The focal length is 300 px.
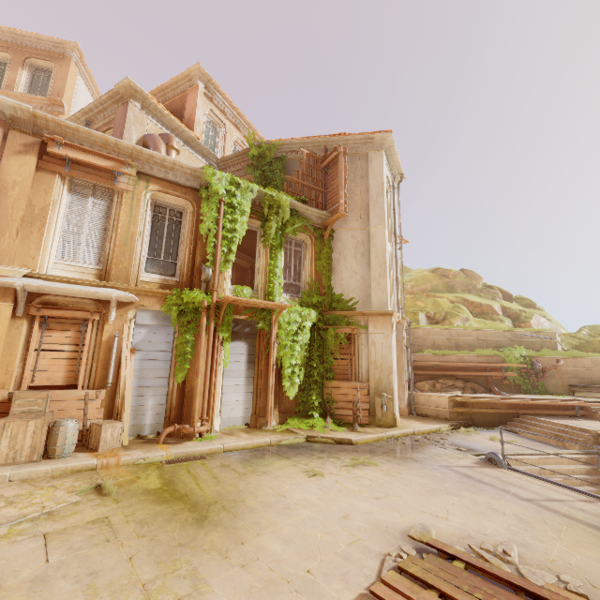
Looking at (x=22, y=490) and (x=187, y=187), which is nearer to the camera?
(x=22, y=490)

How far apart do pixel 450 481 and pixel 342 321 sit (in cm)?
694

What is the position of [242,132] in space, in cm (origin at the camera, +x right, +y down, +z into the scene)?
(-358, -1039, 1862)

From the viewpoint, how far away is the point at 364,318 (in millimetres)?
12719

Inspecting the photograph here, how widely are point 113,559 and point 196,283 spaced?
7435mm

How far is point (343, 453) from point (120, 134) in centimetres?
1396

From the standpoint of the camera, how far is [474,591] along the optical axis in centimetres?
334

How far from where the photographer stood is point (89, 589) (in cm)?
338

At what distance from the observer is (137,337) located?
9.42 metres

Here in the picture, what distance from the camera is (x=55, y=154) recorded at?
8797 millimetres

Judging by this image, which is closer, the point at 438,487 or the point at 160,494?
the point at 160,494

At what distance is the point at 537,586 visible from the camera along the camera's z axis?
3.44 meters

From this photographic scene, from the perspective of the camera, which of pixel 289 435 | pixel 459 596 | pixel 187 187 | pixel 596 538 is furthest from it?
pixel 187 187

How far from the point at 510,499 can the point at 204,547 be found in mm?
5807

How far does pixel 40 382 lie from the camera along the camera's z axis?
7.99m

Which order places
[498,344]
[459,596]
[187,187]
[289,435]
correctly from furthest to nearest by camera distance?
[498,344], [187,187], [289,435], [459,596]

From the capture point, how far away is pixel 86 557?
391cm

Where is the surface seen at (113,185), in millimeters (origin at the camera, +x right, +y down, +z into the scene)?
(-5888, -3634, 9492)

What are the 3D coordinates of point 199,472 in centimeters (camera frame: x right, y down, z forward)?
(-234, 399, 695)

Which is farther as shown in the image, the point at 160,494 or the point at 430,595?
the point at 160,494

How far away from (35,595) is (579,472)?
12508mm

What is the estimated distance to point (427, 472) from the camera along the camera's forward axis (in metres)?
7.28

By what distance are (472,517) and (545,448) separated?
22.9ft
